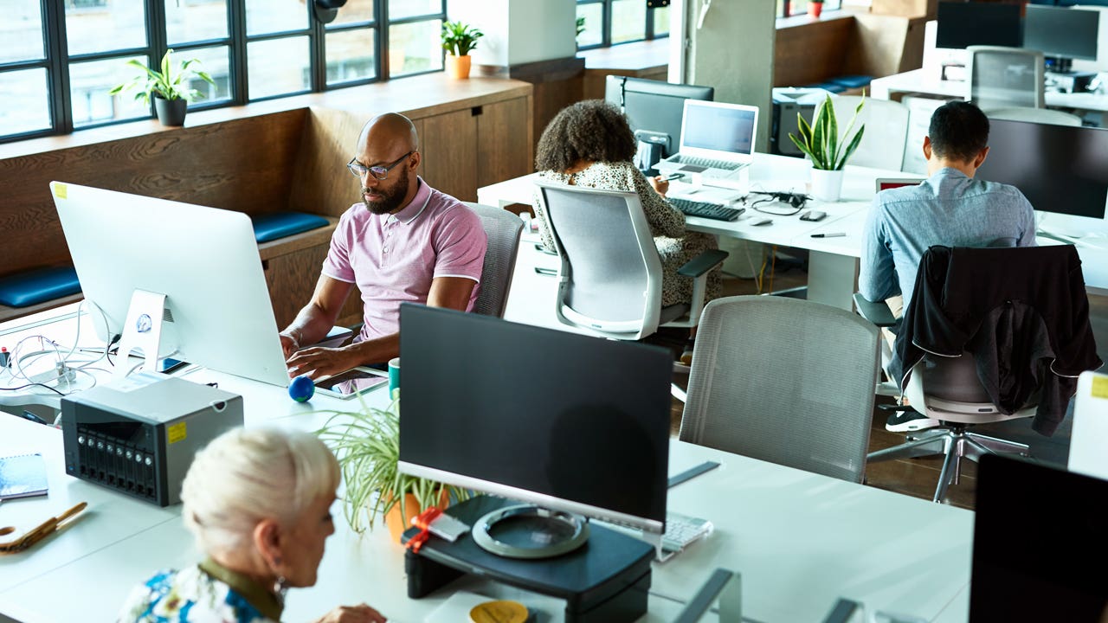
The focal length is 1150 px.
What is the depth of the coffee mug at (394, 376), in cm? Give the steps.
Endpoints: (394, 358), (394, 399)
True span: about 9.0 cm
Span in the image = 399 - 358 = 41 px
Distance from the camera = focal length * true span / span in the image = 1150 * 9.0 / 41 = 252.4 cm
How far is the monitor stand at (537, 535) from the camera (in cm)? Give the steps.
Endpoints: (470, 531), (589, 531)
True span: about 19.6 cm
Span in the image = 589 - 470 = 119 px
Distance from the camera = focal length * true span / span in the image = 1150 * 19.6 / 119 = 189.4 cm
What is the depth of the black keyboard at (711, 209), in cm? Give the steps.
Endpoints: (669, 201), (743, 212)
True span: about 29.3 cm
Span in the image = sqrt((743 - 669)^2 + (212 - 201)^2) = 75 px
Distance from the camera = focal length * true span / span in the image = 1150 * 29.3 / 75 = 449.3 cm
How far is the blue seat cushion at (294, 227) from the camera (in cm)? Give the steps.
Endpoints: (255, 237), (327, 219)
True span: about 35.1 cm
Span in the image = sqrt((327 - 255)^2 + (237 - 219)^2) = 74 px
Distance from the camera = focal length * true span / span in the image = 1150 * 35.1 / 74 = 545.5 cm
